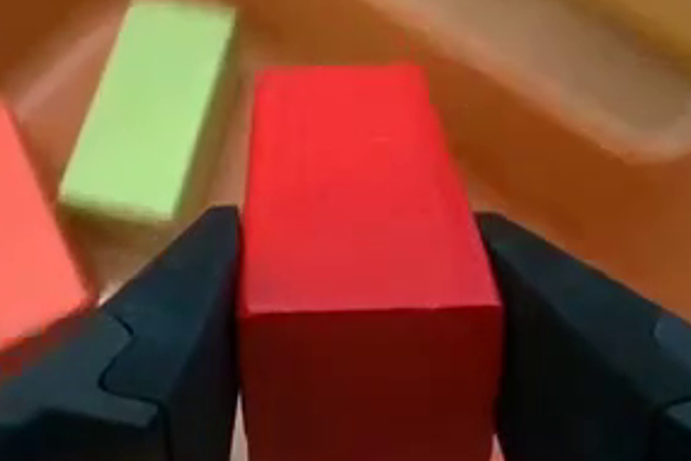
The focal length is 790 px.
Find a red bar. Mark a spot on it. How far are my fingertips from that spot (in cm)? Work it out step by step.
Where the fingertips would meet: pixel (353, 259), depth: about 11.0 cm
Red bar: pixel (364, 260), depth: about 9.0 cm
Forward = object depth - fingertip depth = 9.0 - 11.0 = -2.0 cm
Right of the fingertips: about -0.1 cm
Down from the fingertips: about -0.3 cm
Straight-line distance = sqrt(forward^2 + right^2 + down^2) = sqrt((-2.0)^2 + (-0.1)^2 + (-0.3)^2) = 2.0 cm
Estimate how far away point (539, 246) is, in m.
0.091
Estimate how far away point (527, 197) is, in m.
0.200
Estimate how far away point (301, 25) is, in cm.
21.2
